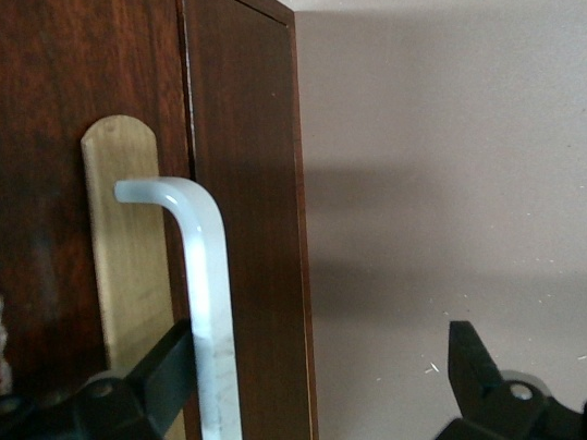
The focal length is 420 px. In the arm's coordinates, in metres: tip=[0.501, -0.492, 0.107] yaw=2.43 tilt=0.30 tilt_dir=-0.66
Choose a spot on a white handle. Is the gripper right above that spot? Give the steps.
White handle: pixel (184, 197)
Spot straight below the gripper: (387, 261)
Offset right in the image ~ -0.029 m
Offset up in the image ~ 0.062 m
Image right, in the arm's axes = (cos(yaw), sin(yaw)) = (cos(2.43), sin(2.43)) = (-0.757, 0.653)
Image up, in the arm's axes = (-sin(yaw), cos(yaw)) = (-0.653, -0.757)
Move = offset right * image right + offset up * image up = -0.029 * (-0.757, 0.653) + 0.062 * (-0.653, -0.757) = (-0.019, -0.066) m
Target = tip + move = (0.501, -0.492) + (-0.019, -0.066) = (0.482, -0.558) m
Distance to move = sqrt((-0.019)**2 + (-0.066)**2) = 0.069 m
Lined up (within 0.02 m)? 0.069 >= 0.02, so no
